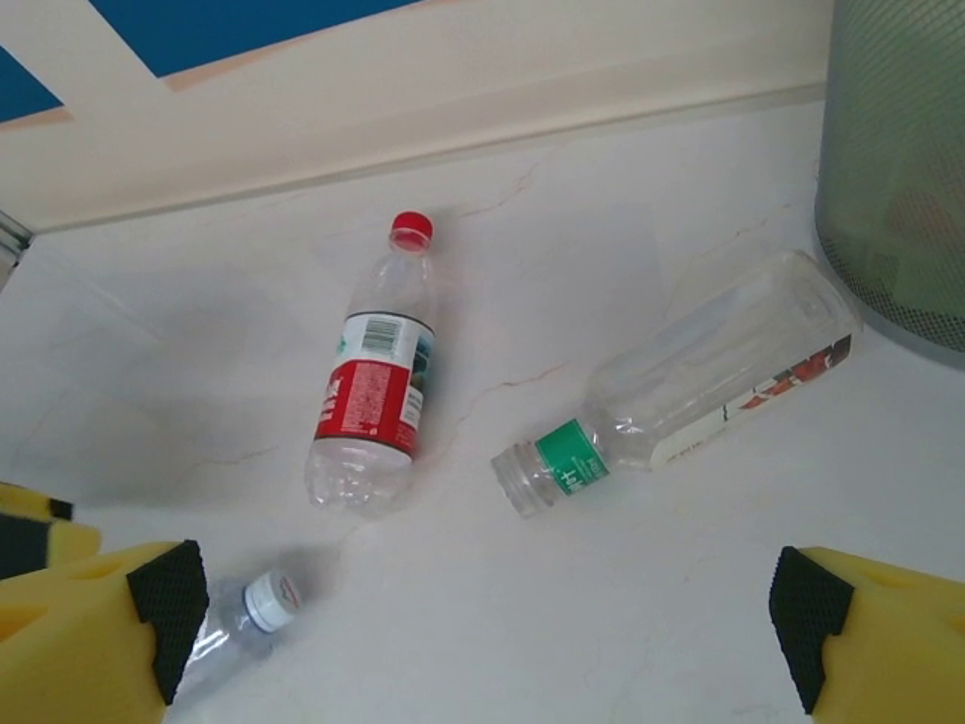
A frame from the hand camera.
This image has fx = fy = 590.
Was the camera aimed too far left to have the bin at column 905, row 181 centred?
yes
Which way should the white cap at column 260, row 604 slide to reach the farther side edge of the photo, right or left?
right
